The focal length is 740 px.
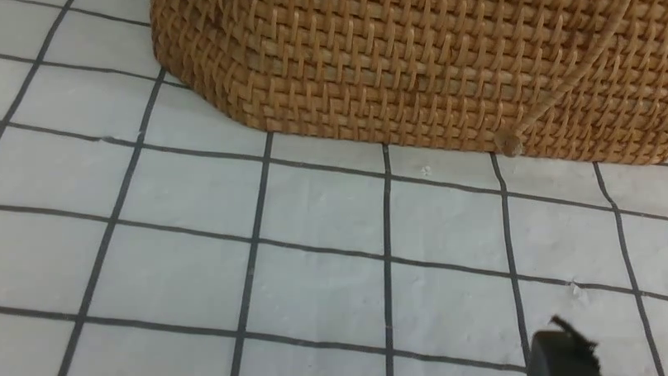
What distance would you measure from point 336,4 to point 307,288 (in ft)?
0.329

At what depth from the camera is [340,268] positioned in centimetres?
26.1

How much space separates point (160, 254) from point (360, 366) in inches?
3.01

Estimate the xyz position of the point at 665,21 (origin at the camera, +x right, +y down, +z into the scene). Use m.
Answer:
(0.123, -0.062, 0.276)

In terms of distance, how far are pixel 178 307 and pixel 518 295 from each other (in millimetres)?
119

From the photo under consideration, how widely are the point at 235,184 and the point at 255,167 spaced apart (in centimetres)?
1.2

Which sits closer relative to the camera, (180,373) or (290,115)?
(180,373)

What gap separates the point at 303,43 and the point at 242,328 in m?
0.106

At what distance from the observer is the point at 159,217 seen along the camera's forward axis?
26.3cm

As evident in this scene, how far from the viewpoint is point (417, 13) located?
0.879 feet

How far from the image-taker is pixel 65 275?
9.45 inches

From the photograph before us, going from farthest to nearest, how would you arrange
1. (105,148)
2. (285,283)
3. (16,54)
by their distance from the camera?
1. (16,54)
2. (105,148)
3. (285,283)

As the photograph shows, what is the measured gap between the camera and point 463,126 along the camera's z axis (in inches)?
12.03

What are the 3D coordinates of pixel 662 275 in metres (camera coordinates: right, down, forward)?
(0.127, 0.034, 0.286)

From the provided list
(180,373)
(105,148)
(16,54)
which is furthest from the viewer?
(16,54)

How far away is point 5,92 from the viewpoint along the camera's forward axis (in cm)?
29.4

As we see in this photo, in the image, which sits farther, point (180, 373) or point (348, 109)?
point (348, 109)

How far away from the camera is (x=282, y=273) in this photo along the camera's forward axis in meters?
0.255

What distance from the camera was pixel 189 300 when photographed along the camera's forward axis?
0.241 meters

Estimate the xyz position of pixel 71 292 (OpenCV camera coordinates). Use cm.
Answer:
(-8.2, 3.3, 23.6)

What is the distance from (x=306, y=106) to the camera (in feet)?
0.965

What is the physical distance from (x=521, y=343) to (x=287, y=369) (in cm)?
8.1

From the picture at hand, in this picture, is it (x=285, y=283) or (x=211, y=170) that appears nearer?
(x=285, y=283)
